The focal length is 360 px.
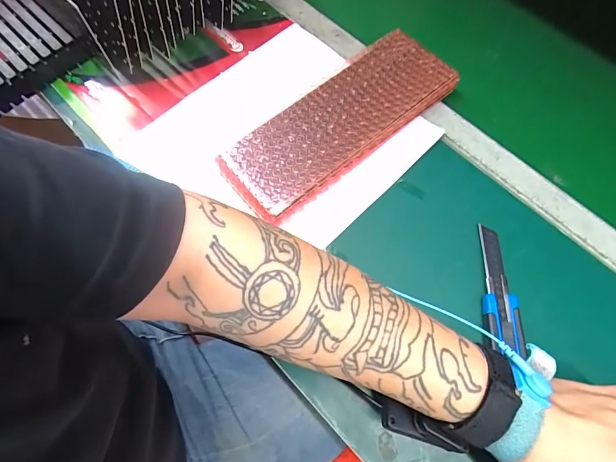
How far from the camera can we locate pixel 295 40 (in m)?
0.488

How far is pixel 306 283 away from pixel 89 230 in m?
0.119

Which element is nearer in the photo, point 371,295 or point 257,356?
point 371,295

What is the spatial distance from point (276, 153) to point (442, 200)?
18.9cm

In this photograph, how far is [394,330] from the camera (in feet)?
0.766

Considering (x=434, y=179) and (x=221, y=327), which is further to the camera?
(x=434, y=179)

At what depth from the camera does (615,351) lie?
1.100 ft

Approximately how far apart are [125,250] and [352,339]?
0.139 meters

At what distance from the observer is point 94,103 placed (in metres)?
0.454

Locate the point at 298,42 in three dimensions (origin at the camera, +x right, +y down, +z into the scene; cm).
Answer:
(-1.3, -25.5, 48.9)

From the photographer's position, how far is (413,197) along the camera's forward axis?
0.399 m

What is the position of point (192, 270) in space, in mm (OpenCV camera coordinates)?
(-67, 23, 209)

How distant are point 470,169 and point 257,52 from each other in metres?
0.307

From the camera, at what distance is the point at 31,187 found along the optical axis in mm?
162

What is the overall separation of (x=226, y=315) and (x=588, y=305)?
352 mm

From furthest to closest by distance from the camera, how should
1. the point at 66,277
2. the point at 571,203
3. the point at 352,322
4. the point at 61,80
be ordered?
the point at 61,80 > the point at 571,203 > the point at 352,322 > the point at 66,277

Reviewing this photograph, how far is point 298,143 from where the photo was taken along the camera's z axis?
15.46 inches

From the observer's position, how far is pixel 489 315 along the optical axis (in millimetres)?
339

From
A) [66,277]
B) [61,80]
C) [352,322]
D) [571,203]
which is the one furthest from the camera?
[61,80]

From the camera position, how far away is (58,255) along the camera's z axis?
0.168 metres

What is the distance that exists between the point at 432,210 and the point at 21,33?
54.0 cm

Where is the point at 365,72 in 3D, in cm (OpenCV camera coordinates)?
(6.9, -19.0, 43.4)

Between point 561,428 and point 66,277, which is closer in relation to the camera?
point 66,277
